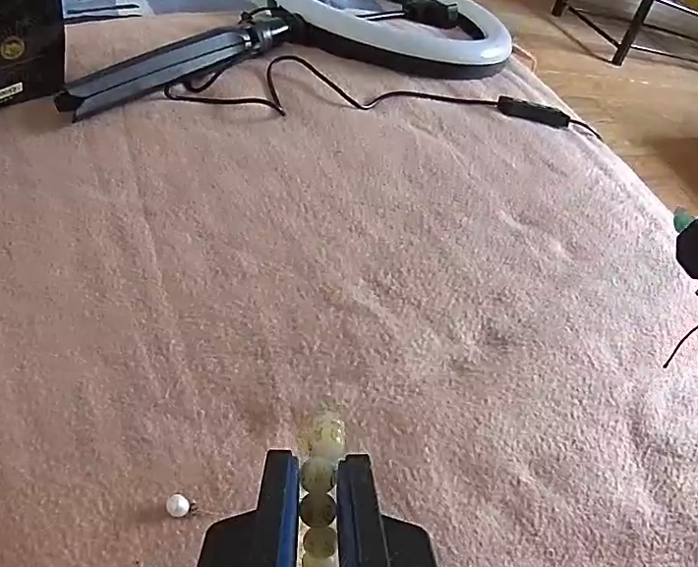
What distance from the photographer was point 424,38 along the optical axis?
1.624 feet

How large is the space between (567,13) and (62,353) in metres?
2.115

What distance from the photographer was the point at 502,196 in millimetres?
419

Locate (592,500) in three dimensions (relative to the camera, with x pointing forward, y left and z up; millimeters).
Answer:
(269, -121, -105)

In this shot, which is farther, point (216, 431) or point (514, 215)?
point (514, 215)

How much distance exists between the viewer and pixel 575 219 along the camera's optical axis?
419 mm

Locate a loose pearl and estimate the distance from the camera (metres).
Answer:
(177, 504), 0.218 metres

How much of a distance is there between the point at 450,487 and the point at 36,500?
0.578 feet

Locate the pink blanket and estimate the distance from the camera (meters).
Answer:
(211,286), 0.300 meters

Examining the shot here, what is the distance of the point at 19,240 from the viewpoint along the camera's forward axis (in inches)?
11.41

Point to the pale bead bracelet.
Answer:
(319,518)

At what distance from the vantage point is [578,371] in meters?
0.322

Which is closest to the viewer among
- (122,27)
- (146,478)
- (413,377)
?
(146,478)

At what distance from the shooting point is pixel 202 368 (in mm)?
268

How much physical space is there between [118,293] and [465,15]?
1.699 feet

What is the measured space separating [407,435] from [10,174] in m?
0.271

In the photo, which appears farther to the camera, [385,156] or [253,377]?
[385,156]

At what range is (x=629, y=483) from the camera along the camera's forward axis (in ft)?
0.925

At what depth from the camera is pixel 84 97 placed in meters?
0.356

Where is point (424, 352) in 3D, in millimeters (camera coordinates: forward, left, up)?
(306, -38, -35)
